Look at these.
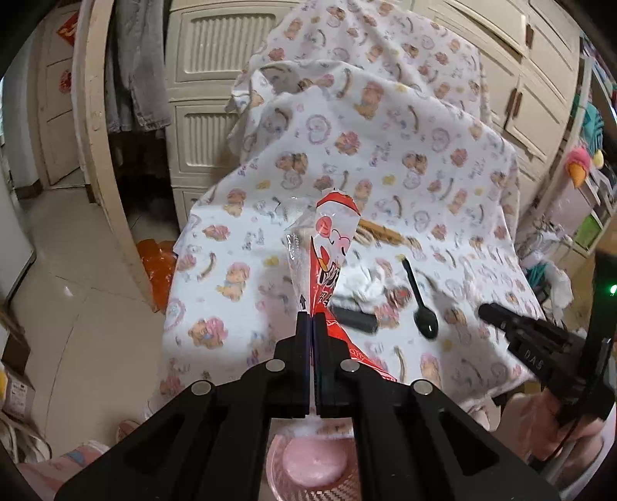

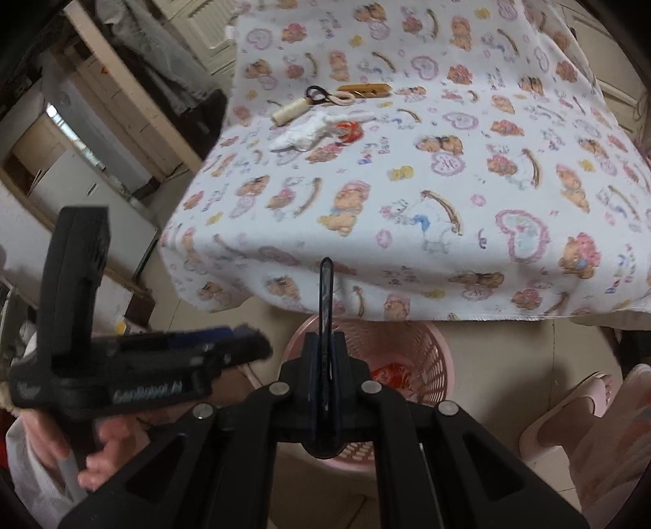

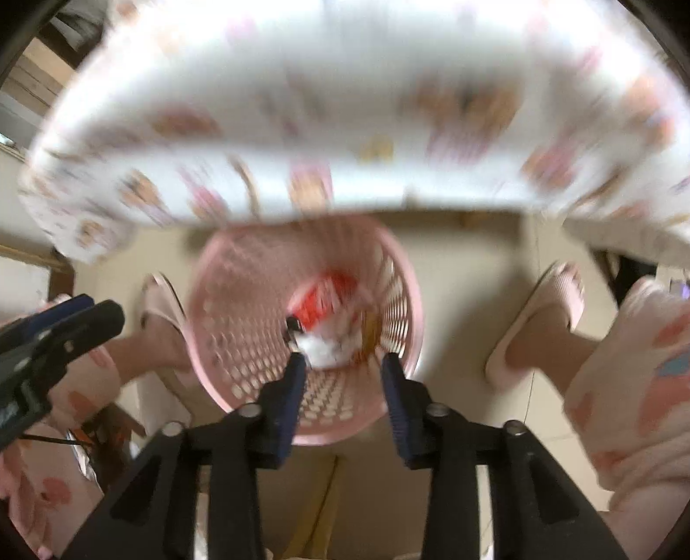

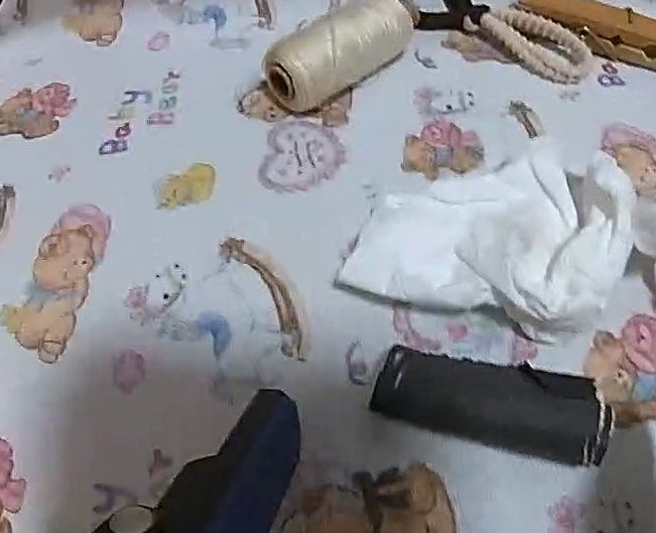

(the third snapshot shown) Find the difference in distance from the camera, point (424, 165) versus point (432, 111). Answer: 3.4 centimetres
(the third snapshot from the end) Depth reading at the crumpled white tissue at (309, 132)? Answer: 20.0 centimetres
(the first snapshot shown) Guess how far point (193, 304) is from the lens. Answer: 19.3 centimetres
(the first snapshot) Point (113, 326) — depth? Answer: 52.0 centimetres
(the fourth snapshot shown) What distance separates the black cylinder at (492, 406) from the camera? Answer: 11.9 centimetres
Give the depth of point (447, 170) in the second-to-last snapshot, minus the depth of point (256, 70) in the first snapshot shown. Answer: -14.8 centimetres
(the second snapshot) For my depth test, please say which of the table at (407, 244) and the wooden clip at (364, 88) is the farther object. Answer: the wooden clip
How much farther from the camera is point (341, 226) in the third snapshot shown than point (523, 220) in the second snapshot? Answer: 17.9 centimetres
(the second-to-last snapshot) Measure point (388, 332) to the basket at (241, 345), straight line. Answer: 19.6 centimetres
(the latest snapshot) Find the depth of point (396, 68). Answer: 19.4 centimetres
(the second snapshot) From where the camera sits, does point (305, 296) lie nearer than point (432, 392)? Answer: yes
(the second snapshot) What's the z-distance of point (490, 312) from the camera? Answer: 15.7 centimetres
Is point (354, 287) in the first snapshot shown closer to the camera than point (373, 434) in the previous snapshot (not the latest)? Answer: yes
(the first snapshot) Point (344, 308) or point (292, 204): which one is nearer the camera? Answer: point (344, 308)
